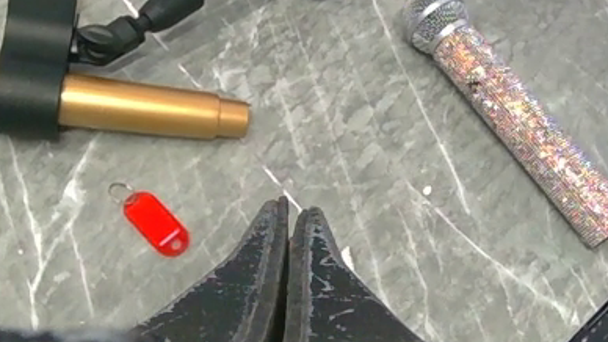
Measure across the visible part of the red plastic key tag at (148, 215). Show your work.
Physical size ≈ 6.2 cm
Edge pixels: (118, 183), (183, 252)
Size in pixels = √((183 - 118)² + (252 - 183)²) = 95 px
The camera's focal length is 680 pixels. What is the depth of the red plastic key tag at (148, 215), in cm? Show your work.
Distance = focal length · physical size / size in pixels = 680 · 6.2 / 95 = 44.4 cm
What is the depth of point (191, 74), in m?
0.491
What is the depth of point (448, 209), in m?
0.471
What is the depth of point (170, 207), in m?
0.428
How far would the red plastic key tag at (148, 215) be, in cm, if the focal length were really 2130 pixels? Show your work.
Distance = focal length · physical size / size in pixels = 2130 · 6.2 / 95 = 139.0 cm
